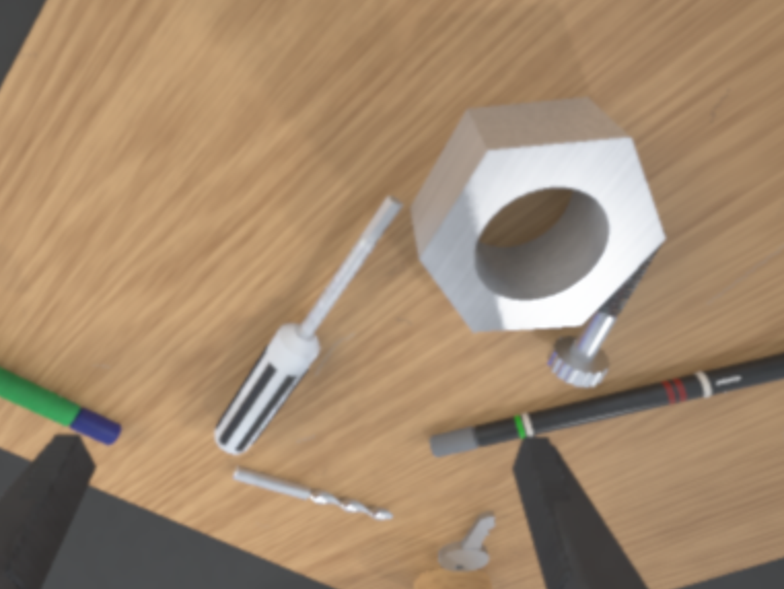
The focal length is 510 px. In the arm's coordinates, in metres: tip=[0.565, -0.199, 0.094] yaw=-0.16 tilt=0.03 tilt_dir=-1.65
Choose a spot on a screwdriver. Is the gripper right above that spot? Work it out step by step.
Screwdriver: pixel (291, 351)
Where the gripper would land: (312, 344)
Offset right in the picture ≈ -0.004 m
Offset up in the picture ≈ 0.008 m
Picture right, in the arm's axes = (cos(yaw), sin(yaw)) = (cos(-0.16), sin(-0.16)) = (0.987, -0.159)
Picture up, in the arm's axes = (-sin(yaw), cos(yaw)) = (0.159, 0.987)
Move = offset right * picture right + offset up * picture up = -0.004 * (0.987, -0.159) + 0.008 * (0.159, 0.987) = (-0.003, 0.009) m
Goal = tip + move = (0.565, -0.199) + (-0.003, 0.009) = (0.562, -0.190) m
Length of the move = sqrt((-0.003)^2 + 0.009^2) = 0.009 m
Lined up (within 0.02 m)? 0.009 < 0.02, so yes
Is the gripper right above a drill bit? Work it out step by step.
Drill bit: pixel (305, 491)
Where the gripper would land: (312, 344)
Offset right in the picture ≈ -0.006 m
Offset up in the picture ≈ -0.066 m
Picture right, in the arm's axes = (cos(yaw), sin(yaw)) = (cos(-0.16), sin(-0.16)) = (0.987, -0.159)
Picture up, in the arm's axes = (-sin(yaw), cos(yaw)) = (0.159, 0.987)
Move = offset right * picture right + offset up * picture up = -0.006 * (0.987, -0.159) + (-0.066) * (0.159, 0.987) = (-0.016, -0.064) m
Goal = tip + move = (0.565, -0.199) + (-0.016, -0.064) = (0.549, -0.263) m
Length of the move = sqrt((-0.016)^2 + (-0.064)^2) = 0.066 m
Lined up (within 0.02 m)? 0.066 >= 0.02, so no
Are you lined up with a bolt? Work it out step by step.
Bolt: pixel (581, 353)
Where the gripper would land: (312, 344)
Offset right in the picture ≈ 0.067 m
Offset up in the picture ≈ 0.006 m
Picture right, in the arm's axes = (cos(yaw), sin(yaw)) = (cos(-0.16), sin(-0.16)) = (0.987, -0.159)
Picture up, in the arm's axes = (-sin(yaw), cos(yaw)) = (0.159, 0.987)
Move = offset right * picture right + offset up * picture up = 0.067 * (0.987, -0.159) + 0.006 * (0.159, 0.987) = (0.067, -0.005) m
Goal = tip + move = (0.565, -0.199) + (0.067, -0.005) = (0.632, -0.204) m
Length of the move = sqrt(0.067^2 + (-0.005)^2) = 0.067 m
Lined up (within 0.02 m)? 0.067 >= 0.02, so no
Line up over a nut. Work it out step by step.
Nut: pixel (562, 254)
Where the gripper would land: (312, 344)
Offset right in the picture ≈ 0.054 m
Offset up in the picture ≈ 0.035 m
Picture right, in the arm's axes = (cos(yaw), sin(yaw)) = (cos(-0.16), sin(-0.16)) = (0.987, -0.159)
Picture up, in the arm's axes = (-sin(yaw), cos(yaw)) = (0.159, 0.987)
Move = offset right * picture right + offset up * picture up = 0.054 * (0.987, -0.159) + 0.035 * (0.159, 0.987) = (0.059, 0.026) m
Goal = tip + move = (0.565, -0.199) + (0.059, 0.026) = (0.624, -0.173) m
Length of the move = sqrt(0.059^2 + 0.026^2) = 0.064 m
Lined up to begin with (within 0.02 m)? 0.064 >= 0.02, so no
